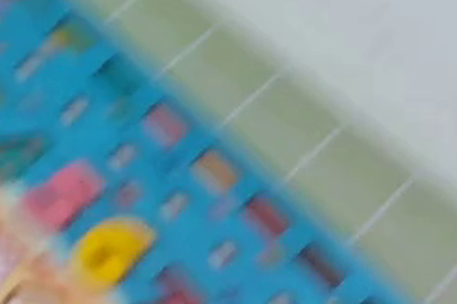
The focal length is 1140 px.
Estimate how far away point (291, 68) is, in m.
0.689
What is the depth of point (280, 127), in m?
0.653
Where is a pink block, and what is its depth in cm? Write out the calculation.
Position in the image: (55, 201)
Edge pixels: (36, 217), (93, 170)
Size in pixels = sqrt((93 - 36)**2 + (217 - 170)**2) = 74 px
Physical size ~ 4.1 cm
Distance from the camera = focal length * physical size / size in pixels = 1140 * 4.1 / 74 = 63.2 cm
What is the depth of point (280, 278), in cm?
59.5
